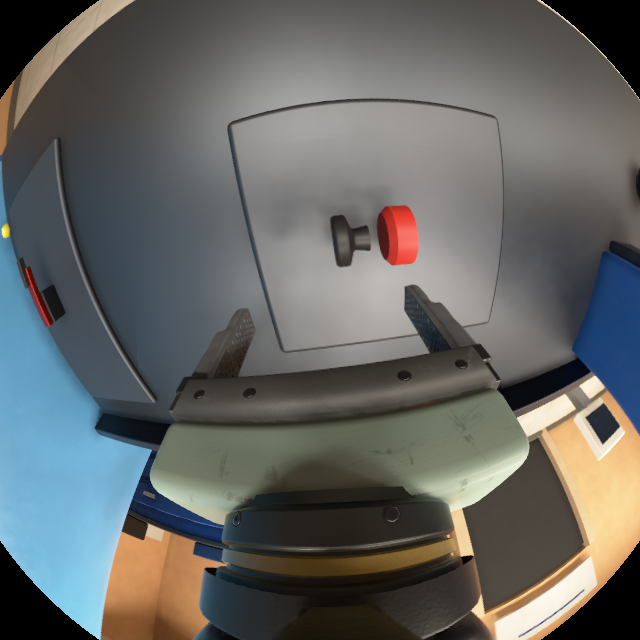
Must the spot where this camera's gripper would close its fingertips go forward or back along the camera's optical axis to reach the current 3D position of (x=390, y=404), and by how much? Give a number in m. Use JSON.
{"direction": "back", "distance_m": 0.103}

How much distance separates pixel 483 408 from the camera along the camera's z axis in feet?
0.165

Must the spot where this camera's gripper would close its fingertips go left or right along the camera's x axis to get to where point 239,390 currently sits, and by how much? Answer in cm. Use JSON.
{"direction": "left", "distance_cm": 3.2}

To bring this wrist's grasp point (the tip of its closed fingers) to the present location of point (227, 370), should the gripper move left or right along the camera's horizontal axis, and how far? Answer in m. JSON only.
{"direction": "left", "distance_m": 0.055}

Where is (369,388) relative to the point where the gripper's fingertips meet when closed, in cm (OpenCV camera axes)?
(1.0, 2.9, -9.6)

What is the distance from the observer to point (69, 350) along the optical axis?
33.4 cm

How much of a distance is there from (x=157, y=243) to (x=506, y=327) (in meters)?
0.557

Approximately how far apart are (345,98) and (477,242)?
8.92 inches

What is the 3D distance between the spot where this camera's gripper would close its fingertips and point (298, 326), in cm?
13.4

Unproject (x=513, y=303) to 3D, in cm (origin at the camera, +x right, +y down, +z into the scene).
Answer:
(31.9, -2.7, 29.4)

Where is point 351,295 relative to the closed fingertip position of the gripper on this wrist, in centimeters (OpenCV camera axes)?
(3.2, -2.1, 10.8)

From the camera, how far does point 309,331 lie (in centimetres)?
29.7

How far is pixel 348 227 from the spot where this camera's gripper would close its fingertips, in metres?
0.073

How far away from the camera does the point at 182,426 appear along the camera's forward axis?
0.200 ft

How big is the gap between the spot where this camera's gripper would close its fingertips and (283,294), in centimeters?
11.9

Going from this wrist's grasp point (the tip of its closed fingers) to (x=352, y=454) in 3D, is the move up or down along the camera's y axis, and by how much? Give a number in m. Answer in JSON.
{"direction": "down", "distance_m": 0.040}

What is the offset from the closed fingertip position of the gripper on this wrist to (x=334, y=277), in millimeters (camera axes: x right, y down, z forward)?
(11, -40, 96)

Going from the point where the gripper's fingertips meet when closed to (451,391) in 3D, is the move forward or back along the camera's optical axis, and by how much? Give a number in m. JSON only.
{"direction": "back", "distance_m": 0.104}

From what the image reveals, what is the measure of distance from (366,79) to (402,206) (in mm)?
165

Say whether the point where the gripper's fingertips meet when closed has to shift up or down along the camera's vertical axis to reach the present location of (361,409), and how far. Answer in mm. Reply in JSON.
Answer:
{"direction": "down", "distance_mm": 33}
